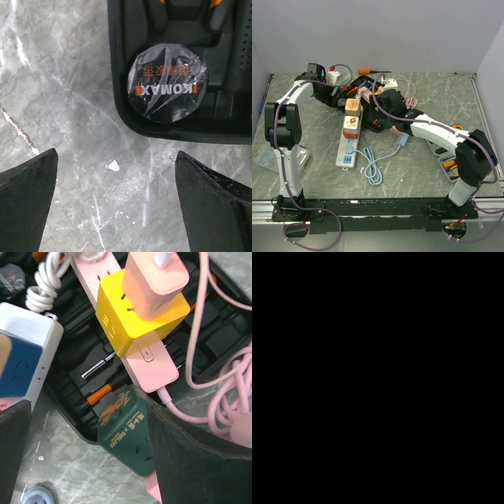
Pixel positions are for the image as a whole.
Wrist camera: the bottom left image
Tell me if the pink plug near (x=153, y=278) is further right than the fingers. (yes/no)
Yes

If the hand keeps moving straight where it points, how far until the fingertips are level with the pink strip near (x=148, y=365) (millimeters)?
82 millimeters

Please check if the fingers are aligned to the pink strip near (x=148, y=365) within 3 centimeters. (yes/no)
No

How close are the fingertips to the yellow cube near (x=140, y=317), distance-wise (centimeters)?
8.4 centimeters

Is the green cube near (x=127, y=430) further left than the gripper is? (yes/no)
No

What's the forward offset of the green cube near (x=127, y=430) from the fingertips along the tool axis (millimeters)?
7 millimeters

